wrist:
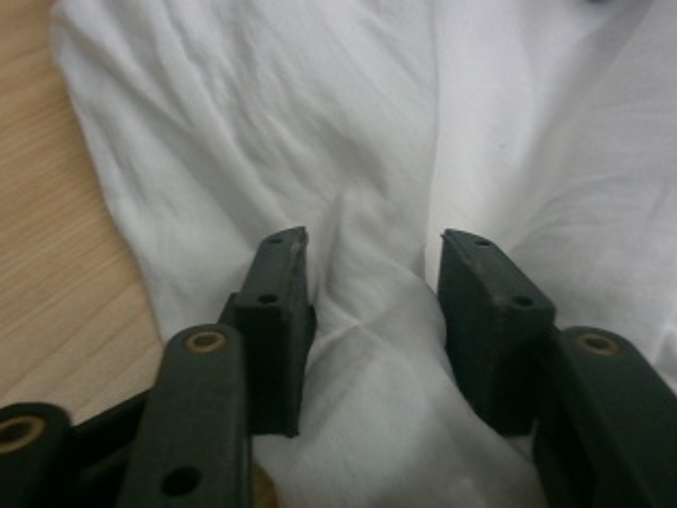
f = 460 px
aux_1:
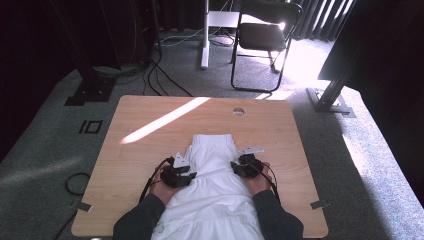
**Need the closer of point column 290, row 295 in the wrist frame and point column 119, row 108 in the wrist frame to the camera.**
Point column 290, row 295 in the wrist frame.

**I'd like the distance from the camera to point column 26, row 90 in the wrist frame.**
Around 139 mm.

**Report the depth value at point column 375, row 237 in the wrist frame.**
Around 110 mm.

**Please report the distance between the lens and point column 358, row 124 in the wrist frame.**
Around 124 mm.

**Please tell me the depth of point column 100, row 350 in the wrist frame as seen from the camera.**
Around 109 mm.

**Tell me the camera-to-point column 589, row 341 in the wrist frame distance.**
Around 70 mm.

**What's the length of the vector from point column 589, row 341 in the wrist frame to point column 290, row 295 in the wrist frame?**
Around 48 mm.

